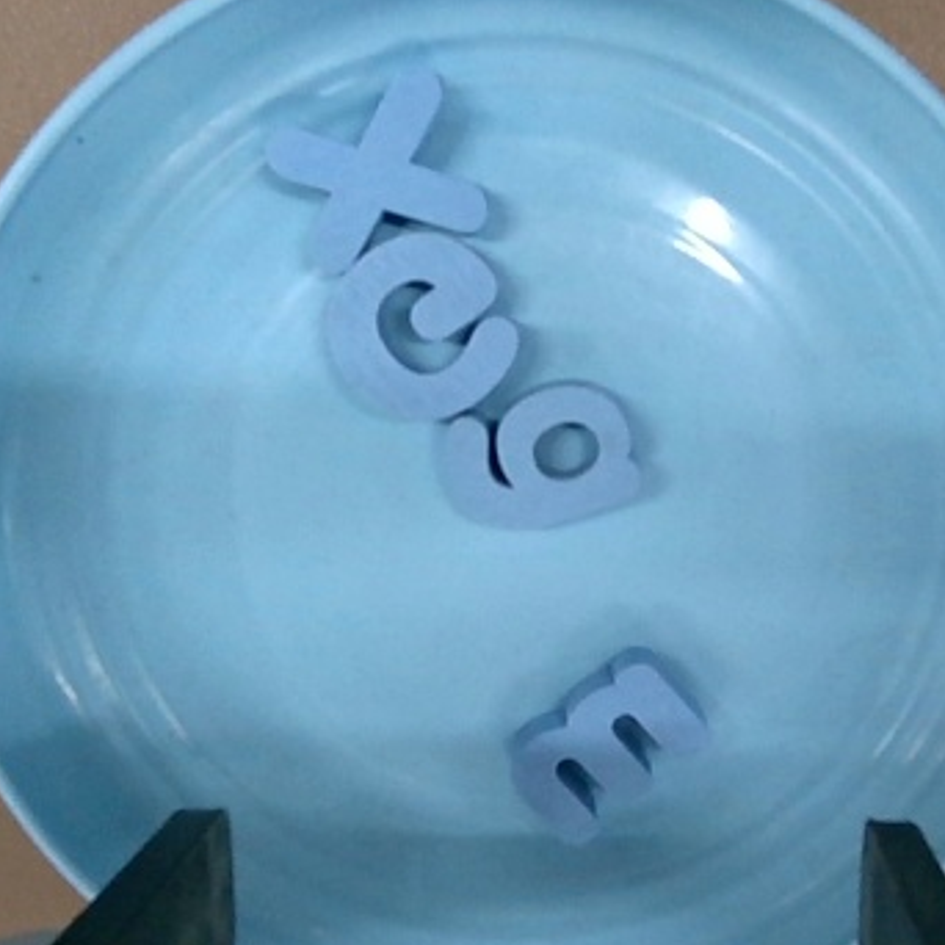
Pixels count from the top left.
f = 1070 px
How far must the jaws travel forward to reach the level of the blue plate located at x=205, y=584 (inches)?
Around 1.4 inches forward.
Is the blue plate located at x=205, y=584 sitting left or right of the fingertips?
Left, as far as I can tell.
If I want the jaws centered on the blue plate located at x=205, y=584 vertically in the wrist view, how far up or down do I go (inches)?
Jog 1.5 inches up.
